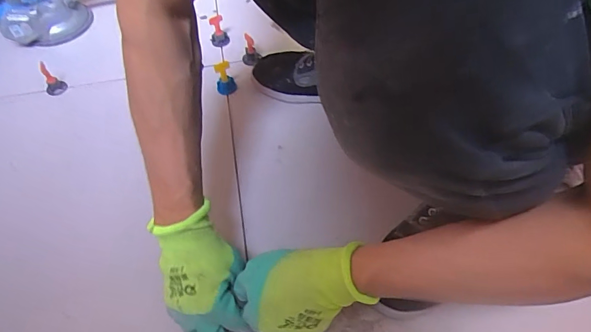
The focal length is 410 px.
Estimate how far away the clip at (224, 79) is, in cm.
68.9
